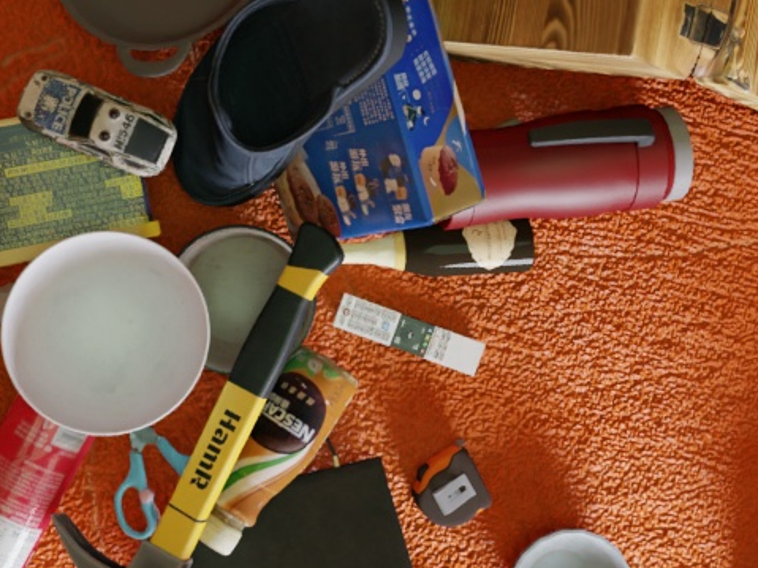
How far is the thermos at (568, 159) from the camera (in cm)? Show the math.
Edges: (442, 220), (688, 191)
True size across the line of sight ~ 19.3 cm
Size in pixels = sqrt((688 - 442)**2 + (220 - 191)**2) = 248 px
Focal length ~ 1450 px
Distance from the camera = focal length * true size / size in pixels = 1450 * 19.3 / 248 = 112.8 cm
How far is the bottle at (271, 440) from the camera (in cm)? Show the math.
Edges: (332, 361), (216, 553)
True size across the line of sight ~ 17.2 cm
Size in pixels = sqrt((332 - 216)**2 + (553 - 361)**2) = 224 px
Distance from the camera = focal length * true size / size in pixels = 1450 * 17.2 / 224 = 111.3 cm
